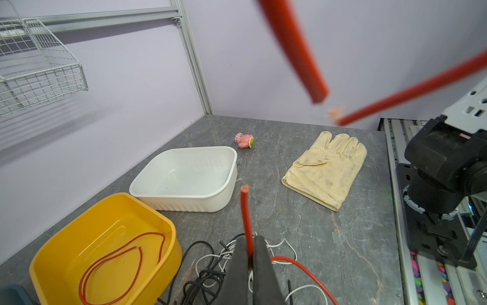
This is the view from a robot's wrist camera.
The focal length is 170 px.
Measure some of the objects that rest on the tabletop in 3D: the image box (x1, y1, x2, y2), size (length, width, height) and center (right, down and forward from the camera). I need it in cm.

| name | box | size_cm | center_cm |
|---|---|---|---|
| beige work glove | [282, 131, 367, 211] | [22.8, 12.5, 1.6] | [21.0, 2.7, 42.2] |

